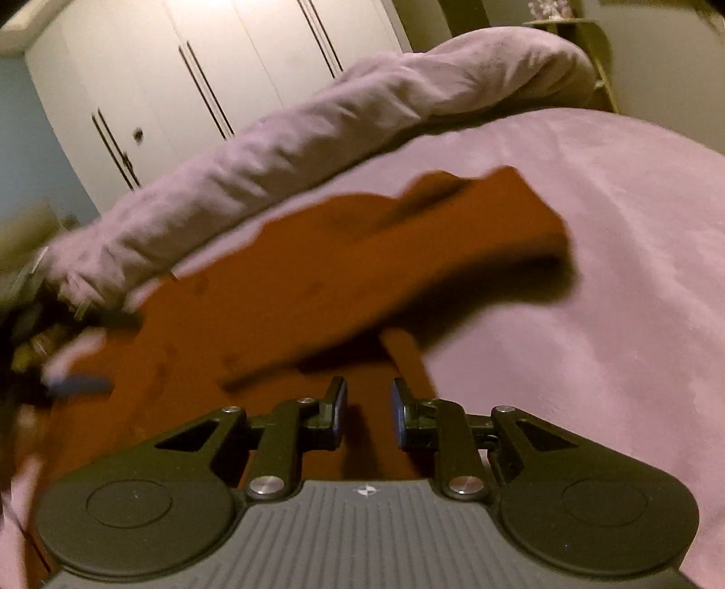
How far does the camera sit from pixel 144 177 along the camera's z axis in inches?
75.15

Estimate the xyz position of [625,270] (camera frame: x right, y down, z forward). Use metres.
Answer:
(0.146, -0.019, 0.149)

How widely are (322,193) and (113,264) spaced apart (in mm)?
447

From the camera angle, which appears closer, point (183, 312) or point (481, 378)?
point (481, 378)

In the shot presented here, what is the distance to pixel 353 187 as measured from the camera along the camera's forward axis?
0.434m

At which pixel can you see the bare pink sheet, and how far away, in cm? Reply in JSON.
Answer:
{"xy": [589, 318], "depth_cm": 14.4}

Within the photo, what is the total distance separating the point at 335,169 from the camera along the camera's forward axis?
0.523 metres

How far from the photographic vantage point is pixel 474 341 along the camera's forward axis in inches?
6.47

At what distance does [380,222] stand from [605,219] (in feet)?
0.635

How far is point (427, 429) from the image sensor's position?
0.089m

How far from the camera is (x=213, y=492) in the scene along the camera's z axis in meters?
0.050

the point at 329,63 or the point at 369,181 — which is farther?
the point at 329,63

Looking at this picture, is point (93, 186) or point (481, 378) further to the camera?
point (93, 186)

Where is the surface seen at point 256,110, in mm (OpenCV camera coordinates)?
(-701, -1238, 1814)

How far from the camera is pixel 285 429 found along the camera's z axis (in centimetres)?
7.8

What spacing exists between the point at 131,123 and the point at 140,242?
199.5 centimetres

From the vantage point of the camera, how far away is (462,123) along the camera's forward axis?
0.483 m

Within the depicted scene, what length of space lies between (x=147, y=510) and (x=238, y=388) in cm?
15.5
